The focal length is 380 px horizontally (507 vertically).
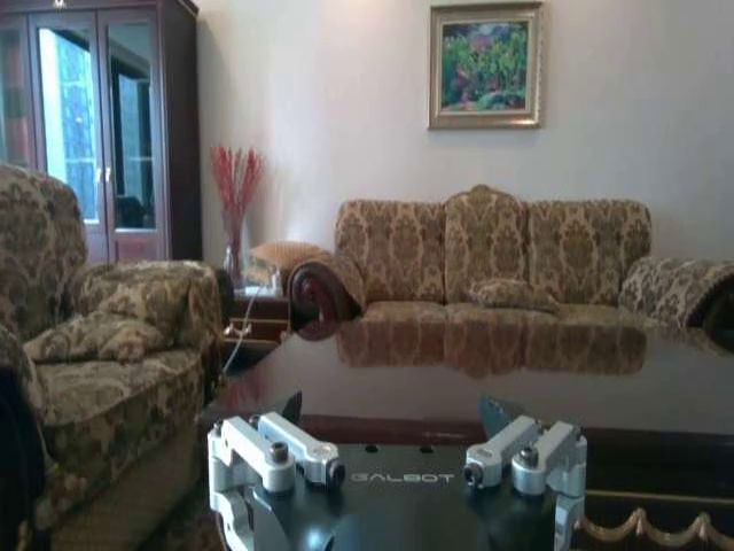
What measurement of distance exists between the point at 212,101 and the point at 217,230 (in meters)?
0.75

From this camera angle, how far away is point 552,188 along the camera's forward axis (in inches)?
106.25

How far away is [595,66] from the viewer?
8.587ft

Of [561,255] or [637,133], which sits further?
[637,133]

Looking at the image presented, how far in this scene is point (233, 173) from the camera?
281.0 cm

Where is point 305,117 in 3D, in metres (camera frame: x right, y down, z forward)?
(-0.508, -0.914, 2.859)

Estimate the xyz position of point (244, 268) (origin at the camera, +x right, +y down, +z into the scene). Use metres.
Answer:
(-0.941, -0.048, 2.760)

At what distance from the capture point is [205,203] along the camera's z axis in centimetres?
298.2

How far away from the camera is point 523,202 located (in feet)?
8.22

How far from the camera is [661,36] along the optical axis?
2.55m

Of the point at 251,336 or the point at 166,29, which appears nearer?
the point at 251,336

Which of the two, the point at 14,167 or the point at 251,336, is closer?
the point at 14,167

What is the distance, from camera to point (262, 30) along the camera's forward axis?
9.356 ft

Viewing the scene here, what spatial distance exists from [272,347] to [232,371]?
1.449 ft

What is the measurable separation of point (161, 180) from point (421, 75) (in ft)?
6.36

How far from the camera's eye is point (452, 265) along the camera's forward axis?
2471 millimetres

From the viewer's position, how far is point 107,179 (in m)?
2.60

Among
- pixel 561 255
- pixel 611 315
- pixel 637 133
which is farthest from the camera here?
pixel 637 133

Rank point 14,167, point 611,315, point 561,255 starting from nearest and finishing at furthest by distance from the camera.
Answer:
point 14,167
point 611,315
point 561,255

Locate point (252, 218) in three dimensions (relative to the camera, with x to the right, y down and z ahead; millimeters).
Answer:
(-942, -344, 2952)

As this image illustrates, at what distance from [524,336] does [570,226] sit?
1403 mm

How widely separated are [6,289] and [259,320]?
3.477ft

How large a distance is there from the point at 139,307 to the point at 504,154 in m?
2.40
